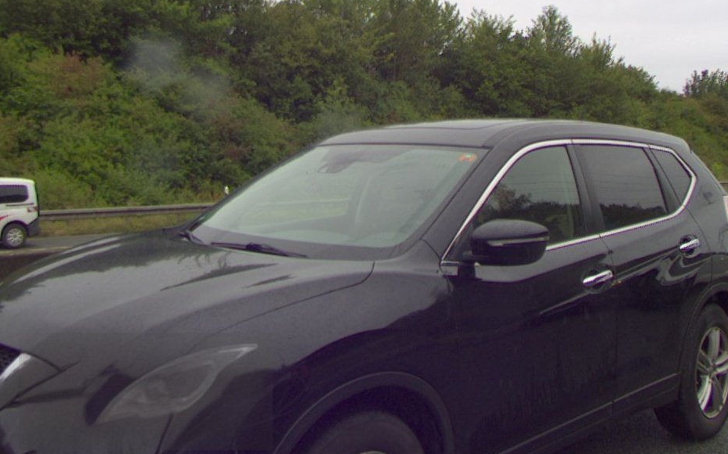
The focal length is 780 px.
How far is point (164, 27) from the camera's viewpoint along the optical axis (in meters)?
36.0

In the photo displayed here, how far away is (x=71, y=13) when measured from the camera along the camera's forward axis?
32.2m

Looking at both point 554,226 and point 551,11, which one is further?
point 551,11

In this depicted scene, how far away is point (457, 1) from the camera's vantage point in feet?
184

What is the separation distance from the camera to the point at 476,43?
53699mm

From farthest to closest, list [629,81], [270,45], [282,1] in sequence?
[629,81], [282,1], [270,45]

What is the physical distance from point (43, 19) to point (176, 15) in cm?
592

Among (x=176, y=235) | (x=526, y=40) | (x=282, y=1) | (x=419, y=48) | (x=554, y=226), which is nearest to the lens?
(x=176, y=235)

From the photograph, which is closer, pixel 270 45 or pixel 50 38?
pixel 50 38

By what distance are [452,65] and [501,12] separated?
210 inches

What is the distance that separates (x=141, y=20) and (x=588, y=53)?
118 feet

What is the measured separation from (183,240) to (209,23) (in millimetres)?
35179

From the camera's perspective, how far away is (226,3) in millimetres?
42621

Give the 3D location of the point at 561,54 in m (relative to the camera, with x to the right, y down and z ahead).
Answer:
(14.34, -12.13, 56.72)

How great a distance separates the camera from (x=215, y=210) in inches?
150

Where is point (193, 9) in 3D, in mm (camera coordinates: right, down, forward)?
(-8827, -10840, 38991)

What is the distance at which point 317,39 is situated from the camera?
137 feet

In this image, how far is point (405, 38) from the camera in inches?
1874

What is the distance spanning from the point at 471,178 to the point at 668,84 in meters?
81.2

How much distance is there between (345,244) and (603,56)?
208 ft

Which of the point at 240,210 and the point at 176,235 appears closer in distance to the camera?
the point at 176,235

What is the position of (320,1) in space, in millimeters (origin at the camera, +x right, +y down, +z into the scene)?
(-2575, -13045, 45681)

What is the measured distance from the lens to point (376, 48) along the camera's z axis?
50.0 meters
